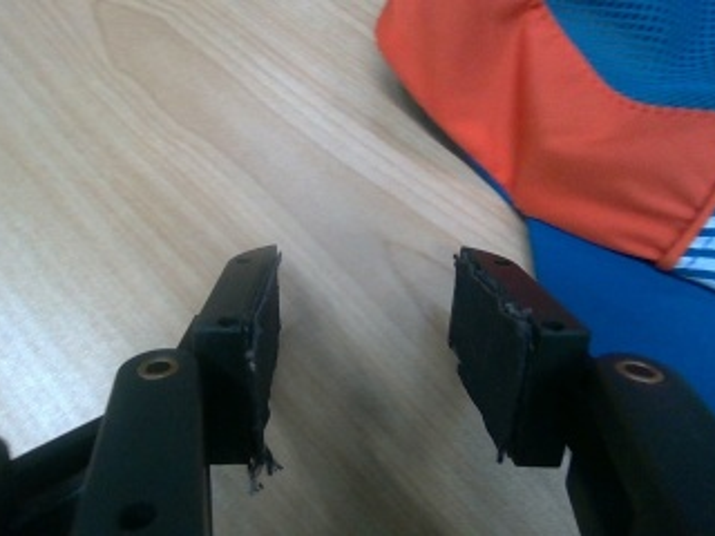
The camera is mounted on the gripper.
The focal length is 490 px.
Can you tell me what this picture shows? A black two-fingered gripper with worn, frayed tips is held open over a light wood-grain surface, with an orange and blue fabric item lying at the upper right.
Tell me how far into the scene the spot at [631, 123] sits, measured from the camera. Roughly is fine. 11 cm
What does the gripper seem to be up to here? Possibly reaching to handle a fabric item
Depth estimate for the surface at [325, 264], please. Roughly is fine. 12 cm
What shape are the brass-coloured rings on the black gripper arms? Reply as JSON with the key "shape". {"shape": "round"}
